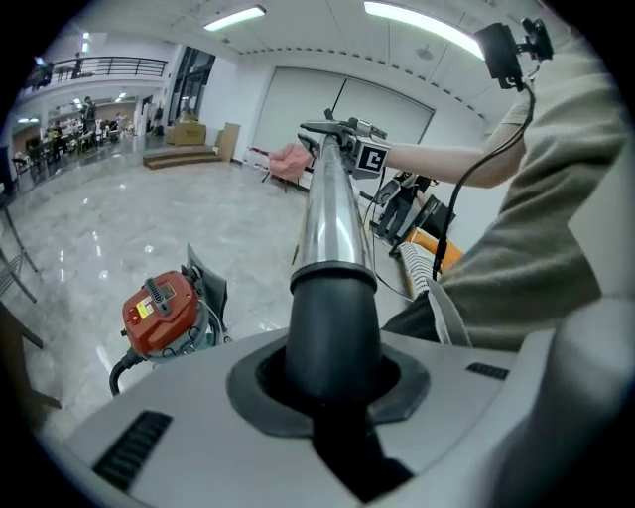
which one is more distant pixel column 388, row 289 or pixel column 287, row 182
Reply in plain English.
I think pixel column 287, row 182.
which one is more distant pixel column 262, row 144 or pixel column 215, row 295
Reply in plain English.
I think pixel column 262, row 144.
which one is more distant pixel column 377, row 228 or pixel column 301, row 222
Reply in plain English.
I think pixel column 377, row 228.
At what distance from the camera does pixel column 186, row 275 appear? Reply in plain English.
Approximately 0.43 m.
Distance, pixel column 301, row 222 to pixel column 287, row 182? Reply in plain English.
That's roughly 1.68 m.
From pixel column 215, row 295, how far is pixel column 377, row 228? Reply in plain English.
They're about 2.51 m apart.
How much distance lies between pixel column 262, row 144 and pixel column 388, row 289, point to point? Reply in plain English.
My estimate is 3.86 m.
